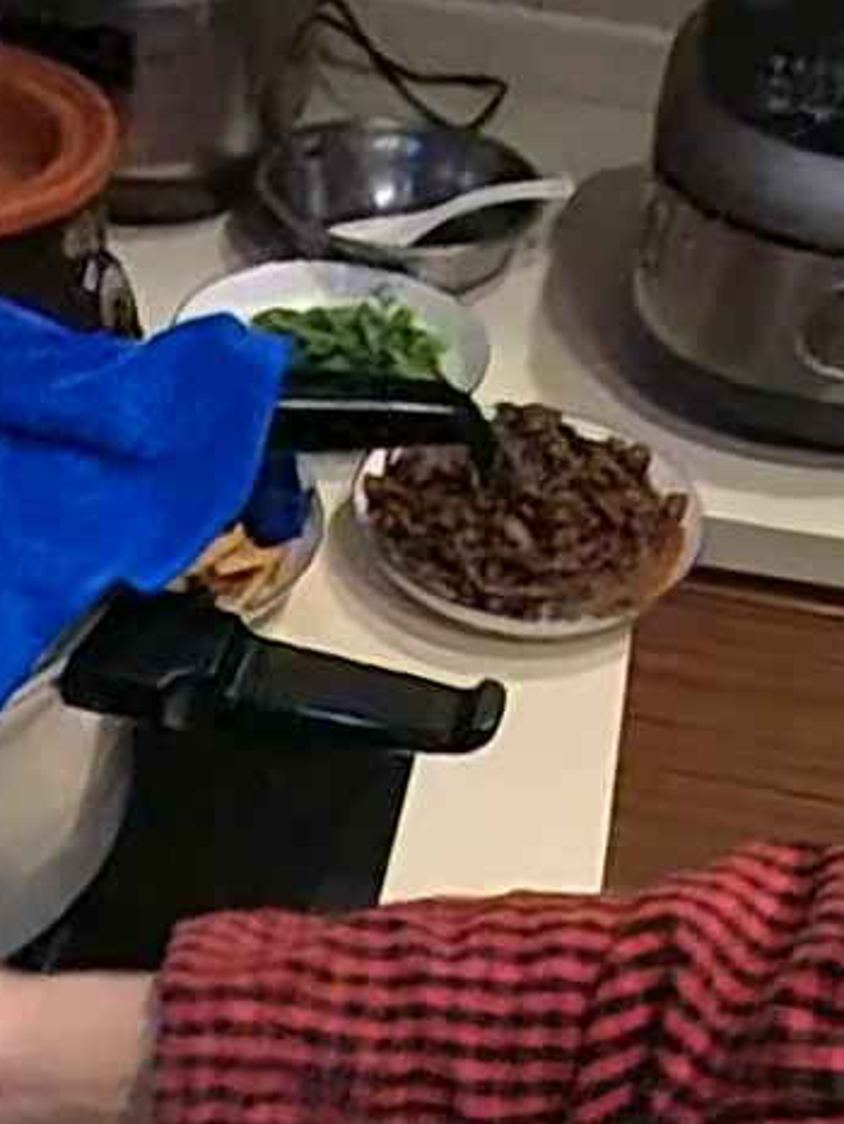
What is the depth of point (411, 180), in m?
1.14
